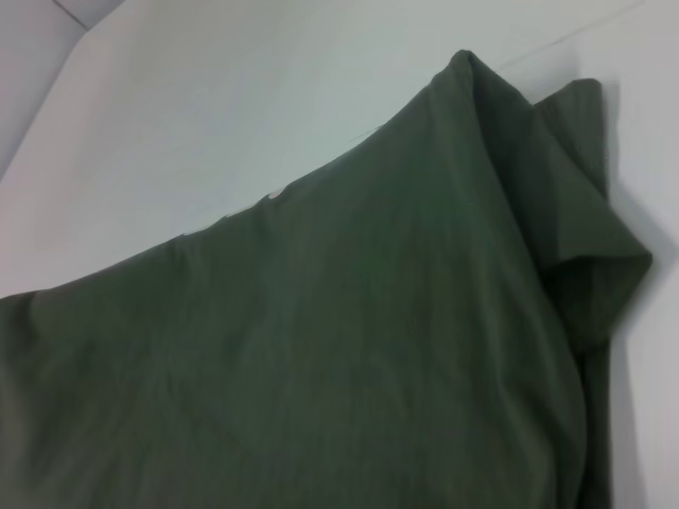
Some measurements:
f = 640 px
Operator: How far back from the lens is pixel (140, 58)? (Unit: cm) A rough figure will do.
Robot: About 81 cm from the camera.
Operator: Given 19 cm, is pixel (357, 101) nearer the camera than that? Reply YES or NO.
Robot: NO
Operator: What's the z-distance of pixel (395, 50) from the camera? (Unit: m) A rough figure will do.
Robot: Maybe 0.43 m.
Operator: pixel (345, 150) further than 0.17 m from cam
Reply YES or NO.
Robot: YES
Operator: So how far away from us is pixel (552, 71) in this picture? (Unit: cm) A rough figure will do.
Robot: 33 cm from the camera.
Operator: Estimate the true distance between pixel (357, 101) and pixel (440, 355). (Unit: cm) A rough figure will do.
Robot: The distance is about 22 cm.
